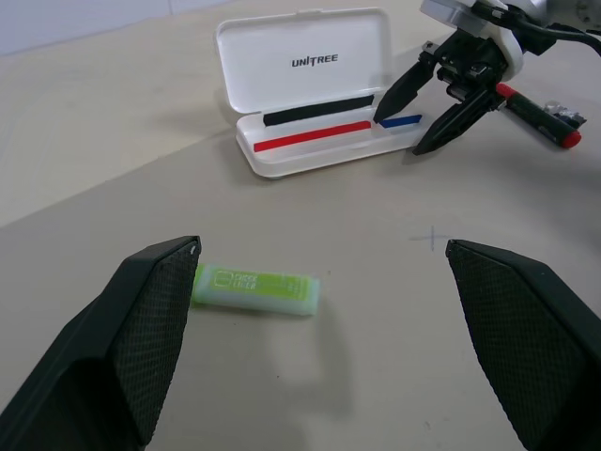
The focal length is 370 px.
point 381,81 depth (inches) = 15.2
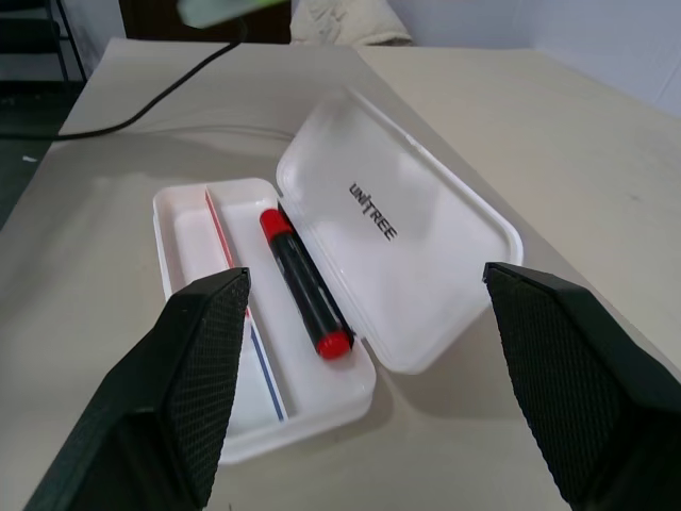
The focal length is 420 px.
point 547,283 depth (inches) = 3.2
